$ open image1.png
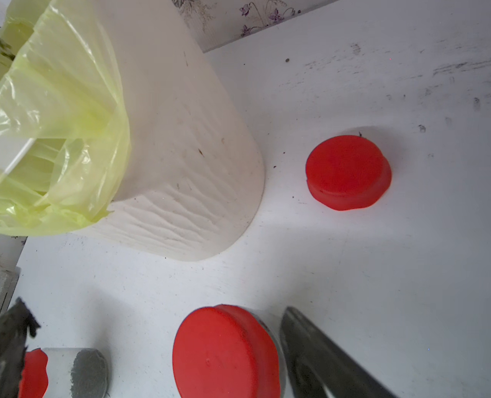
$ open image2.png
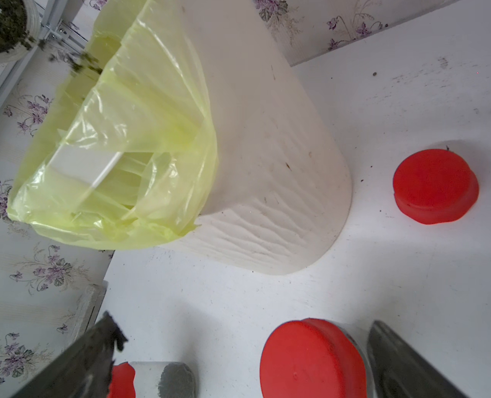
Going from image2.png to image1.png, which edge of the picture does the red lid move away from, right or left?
Right.
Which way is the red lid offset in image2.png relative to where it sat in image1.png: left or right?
Right.
